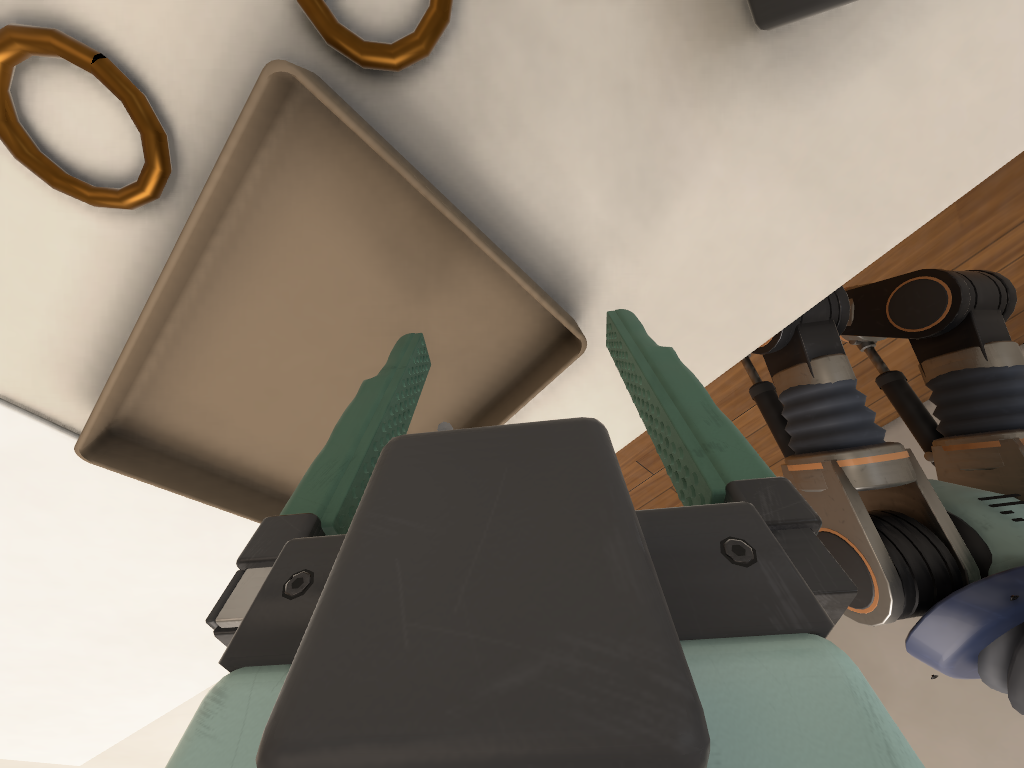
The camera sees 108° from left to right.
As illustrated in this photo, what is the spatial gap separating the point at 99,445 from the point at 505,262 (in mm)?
236

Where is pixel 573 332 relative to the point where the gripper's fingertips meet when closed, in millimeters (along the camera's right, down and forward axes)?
(29, -5, 14)

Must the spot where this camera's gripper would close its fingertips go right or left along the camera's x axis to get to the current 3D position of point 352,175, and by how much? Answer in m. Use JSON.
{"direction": "left", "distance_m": 0.068}

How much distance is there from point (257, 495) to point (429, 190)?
0.219m

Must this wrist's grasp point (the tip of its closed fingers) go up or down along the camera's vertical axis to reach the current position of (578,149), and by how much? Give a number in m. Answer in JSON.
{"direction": "up", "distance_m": 0.081}

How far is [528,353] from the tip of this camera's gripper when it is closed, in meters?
0.044

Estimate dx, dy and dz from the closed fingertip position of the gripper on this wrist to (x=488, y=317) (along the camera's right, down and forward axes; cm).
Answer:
(-1.4, -1.5, 2.8)

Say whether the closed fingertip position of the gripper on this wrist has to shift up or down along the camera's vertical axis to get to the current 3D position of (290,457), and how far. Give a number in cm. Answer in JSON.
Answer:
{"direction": "down", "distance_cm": 6.6}

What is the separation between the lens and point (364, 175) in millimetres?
155

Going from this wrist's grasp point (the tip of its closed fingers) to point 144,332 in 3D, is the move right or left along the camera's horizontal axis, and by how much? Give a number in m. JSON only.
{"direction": "left", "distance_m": 0.161}

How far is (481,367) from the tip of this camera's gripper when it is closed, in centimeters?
5.0

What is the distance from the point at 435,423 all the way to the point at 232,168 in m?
0.150

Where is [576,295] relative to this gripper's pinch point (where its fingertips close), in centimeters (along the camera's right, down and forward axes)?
(3.3, -2.7, 3.0)

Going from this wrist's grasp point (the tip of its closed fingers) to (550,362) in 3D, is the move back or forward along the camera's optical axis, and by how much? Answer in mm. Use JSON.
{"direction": "forward", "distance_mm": 36}

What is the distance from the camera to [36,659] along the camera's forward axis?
324 millimetres

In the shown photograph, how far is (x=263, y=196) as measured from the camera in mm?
155

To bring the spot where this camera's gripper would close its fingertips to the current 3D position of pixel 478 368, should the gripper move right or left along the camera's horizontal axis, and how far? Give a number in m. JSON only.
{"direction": "left", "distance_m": 0.021}

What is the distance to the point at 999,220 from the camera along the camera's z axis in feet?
3.288

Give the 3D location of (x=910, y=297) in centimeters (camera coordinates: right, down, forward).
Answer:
(66.0, -14.3, 61.6)

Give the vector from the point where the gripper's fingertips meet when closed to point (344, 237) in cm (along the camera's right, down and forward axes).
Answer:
(-7.7, -4.5, -0.1)
